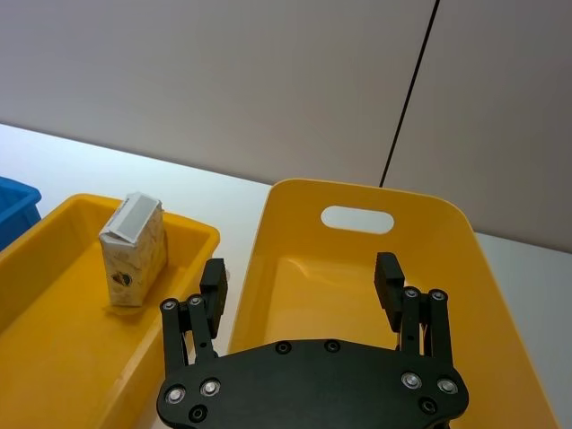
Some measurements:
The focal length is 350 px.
how far is pixel 339,220 from the deep yellow handled basket located at 420,236 in real life
A. 11.5in B. 7.5in C. 4.9in
C
Along the viewing direction, how far away is the deep yellow handled basket located at 420,236?
A. 29.3in B. 8.5in C. 4.6in D. 15.8in
D
Next: pixel 164,188 or pixel 141,241, which is closer to the camera?
A. pixel 164,188 B. pixel 141,241
B
Estimate the distance from the camera to pixel 57,270.
A. 4.0in B. 7.7in C. 15.0in
C
Which has more distance from the camera: pixel 330,61 or pixel 171,306?
A. pixel 330,61 B. pixel 171,306
A
